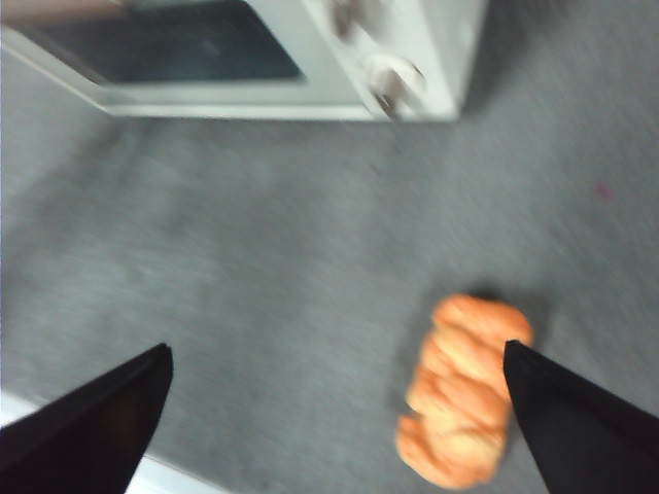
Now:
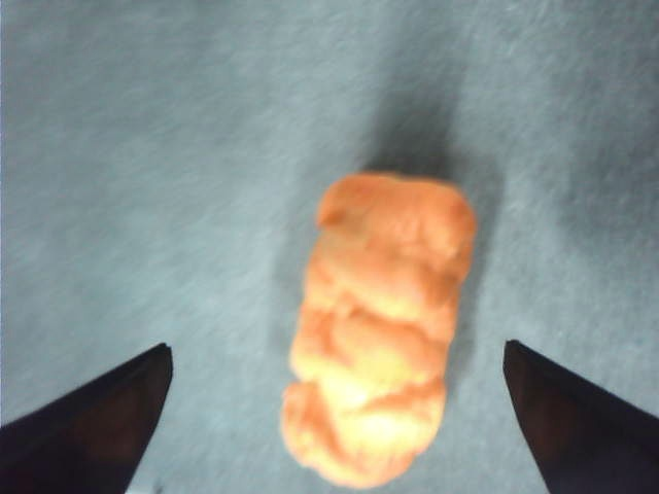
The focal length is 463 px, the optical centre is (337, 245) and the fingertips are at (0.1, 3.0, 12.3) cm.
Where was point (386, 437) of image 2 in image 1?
[465, 452]
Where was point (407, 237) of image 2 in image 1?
[489, 331]
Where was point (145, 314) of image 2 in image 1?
[304, 369]
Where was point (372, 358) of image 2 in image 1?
[462, 399]
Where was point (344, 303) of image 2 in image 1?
[448, 366]
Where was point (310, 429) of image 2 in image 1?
[415, 442]
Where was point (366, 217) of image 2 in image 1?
[464, 317]
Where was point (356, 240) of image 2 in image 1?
[457, 329]
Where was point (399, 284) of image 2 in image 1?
[482, 358]
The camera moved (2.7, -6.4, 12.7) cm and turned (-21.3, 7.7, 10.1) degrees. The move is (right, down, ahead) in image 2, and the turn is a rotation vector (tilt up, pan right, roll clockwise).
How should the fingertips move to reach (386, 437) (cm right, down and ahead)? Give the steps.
Match in image 1: (465, 452)
Lens distortion: small
Corrected for the turn = (465, 452) rotated by (21.3, -7.7, -10.1) degrees = (409, 248)
Parallax in y = 248 - 437 = -189 px
Pixels from centre = 248 - 245 = 3 px
Depth = (focal length * move down - pixels from centre * move ahead) / parallax = (463 * (-6.4) - 3 * 12.7) / (-189) = (-2963.2 - 38.1) / (-189) = -3001.3 / (-189) = 15.9 cm
Right of the camera = (x - centre x) * depth / focal length = (386 - 337) * 15.9 / 463 = 1.7 cm
Down from the camera = (y - centre y) * depth / focal length = (437 - 245) * 15.9 / 463 = 6.6 cm
Offset = (right, down, depth) - fingertips = (1.7, 6.6, 15.9) - (0.1, 3.0, 12.3) = (1.6, 3.6, 3.6) cm
Between the fingers? no
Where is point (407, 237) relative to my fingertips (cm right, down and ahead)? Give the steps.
Match in image 1: (489, 331)
Lens distortion: small
Corrected for the turn = (489, 331) rotated by (21.3, -7.7, -10.1) degrees = (421, 135)
Parallax in y = 135 - 237 = -102 px
Pixels from centre = 135 - 245 = -110 px
Depth = (focal length * move down - pixels from centre * move ahead) / parallax = (463 * (-6.4) - (-110) * 12.7) / (-102) = (-2963.2 - (-1397)) / (-102) = -1566.2 / (-102) = 15.4 cm
Right of the camera = (x - centre x) * depth / focal length = (407 - 337) * 15.4 / 463 = 2.3 cm
Down from the camera = (y - centre y) * depth / focal length = (237 - 245) * 15.4 / 463 = -0.3 cm
Offset = (right, down, depth) - fingertips = (2.3, -0.3, 15.4) - (0.1, 3.0, 12.3) = (2.2, -3.3, 3.1) cm
Between the fingers? no
